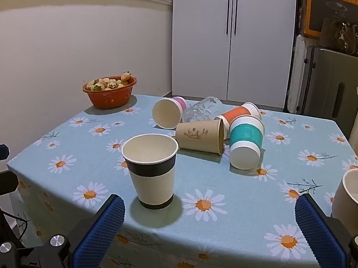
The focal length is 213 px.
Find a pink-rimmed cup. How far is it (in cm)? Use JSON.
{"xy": [169, 113], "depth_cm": 50.2}
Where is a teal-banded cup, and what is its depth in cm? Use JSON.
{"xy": [245, 142], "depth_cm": 36.4}
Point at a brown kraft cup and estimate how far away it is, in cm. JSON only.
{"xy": [200, 135], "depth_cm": 39.9}
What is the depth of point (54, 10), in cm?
57.4
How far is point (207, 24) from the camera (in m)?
1.57
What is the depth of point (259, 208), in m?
0.30
